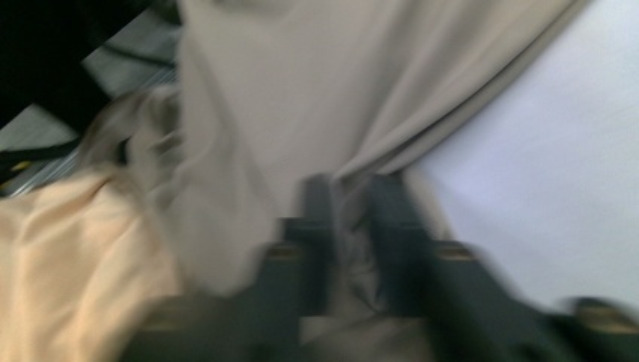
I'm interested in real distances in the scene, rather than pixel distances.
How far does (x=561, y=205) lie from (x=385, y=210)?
0.07m

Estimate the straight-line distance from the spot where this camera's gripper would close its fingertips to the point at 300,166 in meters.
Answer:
0.03

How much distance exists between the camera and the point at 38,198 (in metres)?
0.22

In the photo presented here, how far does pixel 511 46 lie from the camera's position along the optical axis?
5.02 inches

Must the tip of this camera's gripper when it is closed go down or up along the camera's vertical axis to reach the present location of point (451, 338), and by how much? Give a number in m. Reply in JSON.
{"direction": "down", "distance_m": 0.022}

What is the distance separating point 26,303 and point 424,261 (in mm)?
202

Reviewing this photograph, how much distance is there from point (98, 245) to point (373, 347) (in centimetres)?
18.1

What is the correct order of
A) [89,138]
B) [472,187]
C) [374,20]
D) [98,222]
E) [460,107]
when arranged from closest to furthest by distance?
[472,187]
[460,107]
[374,20]
[98,222]
[89,138]

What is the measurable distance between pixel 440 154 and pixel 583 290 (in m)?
0.06

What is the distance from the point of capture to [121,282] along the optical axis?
182mm

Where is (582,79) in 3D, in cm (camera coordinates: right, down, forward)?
(10.0, -3.9, 12.4)

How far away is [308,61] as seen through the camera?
0.542 feet

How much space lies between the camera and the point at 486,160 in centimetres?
12.1

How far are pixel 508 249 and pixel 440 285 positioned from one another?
53mm

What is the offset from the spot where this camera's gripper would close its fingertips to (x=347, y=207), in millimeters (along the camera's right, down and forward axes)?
(1, 3, 2)

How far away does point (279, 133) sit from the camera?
15.1 centimetres

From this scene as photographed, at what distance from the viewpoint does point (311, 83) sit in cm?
16.0

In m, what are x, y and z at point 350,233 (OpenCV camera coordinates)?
(0.010, 0.017, 0.108)

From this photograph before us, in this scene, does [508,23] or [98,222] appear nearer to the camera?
[508,23]

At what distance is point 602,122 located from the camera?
115 millimetres

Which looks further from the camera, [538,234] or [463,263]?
[538,234]

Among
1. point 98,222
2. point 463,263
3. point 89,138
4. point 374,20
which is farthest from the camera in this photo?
point 89,138

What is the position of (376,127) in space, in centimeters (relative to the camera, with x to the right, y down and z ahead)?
(2.4, -2.2, 13.5)

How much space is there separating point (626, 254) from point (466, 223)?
5.1 centimetres

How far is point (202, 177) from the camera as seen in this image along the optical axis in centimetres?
16.2

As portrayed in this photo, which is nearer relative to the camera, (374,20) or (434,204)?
(434,204)

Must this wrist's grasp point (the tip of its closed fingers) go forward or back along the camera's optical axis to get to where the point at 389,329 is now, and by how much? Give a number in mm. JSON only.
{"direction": "back", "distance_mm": 20}
